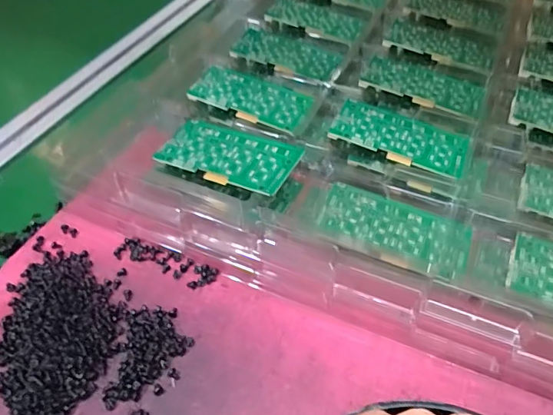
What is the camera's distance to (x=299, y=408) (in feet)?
0.845

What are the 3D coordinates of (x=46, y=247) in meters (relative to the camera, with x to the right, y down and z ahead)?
(-0.156, 0.027, 0.322)

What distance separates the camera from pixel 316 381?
265 mm

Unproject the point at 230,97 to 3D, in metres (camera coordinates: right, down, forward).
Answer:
(-0.035, -0.085, 0.369)

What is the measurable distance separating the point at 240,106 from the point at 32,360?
0.719 feet

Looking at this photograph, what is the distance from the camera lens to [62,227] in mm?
332

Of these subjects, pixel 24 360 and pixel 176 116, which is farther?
pixel 176 116

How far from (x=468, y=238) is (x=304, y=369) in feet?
0.434

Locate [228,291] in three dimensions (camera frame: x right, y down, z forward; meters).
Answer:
(-0.030, 0.053, 0.300)

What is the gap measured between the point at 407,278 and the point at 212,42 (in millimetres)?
287

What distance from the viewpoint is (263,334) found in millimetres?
281

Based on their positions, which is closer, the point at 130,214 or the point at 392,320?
the point at 392,320

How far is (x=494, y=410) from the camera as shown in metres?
0.250

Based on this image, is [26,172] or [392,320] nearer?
[392,320]

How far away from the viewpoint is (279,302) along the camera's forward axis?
29.0 centimetres

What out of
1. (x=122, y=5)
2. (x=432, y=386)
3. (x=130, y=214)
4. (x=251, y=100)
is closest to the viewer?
(x=432, y=386)

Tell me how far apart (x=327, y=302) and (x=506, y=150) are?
0.579ft

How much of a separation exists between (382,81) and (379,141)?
0.074m

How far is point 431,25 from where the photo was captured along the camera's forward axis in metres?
0.448

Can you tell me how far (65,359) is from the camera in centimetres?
26.6

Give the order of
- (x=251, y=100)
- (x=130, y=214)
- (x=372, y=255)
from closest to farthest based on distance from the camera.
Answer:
(x=372, y=255)
(x=130, y=214)
(x=251, y=100)

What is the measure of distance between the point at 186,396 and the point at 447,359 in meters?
0.146

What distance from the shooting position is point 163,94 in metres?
0.384
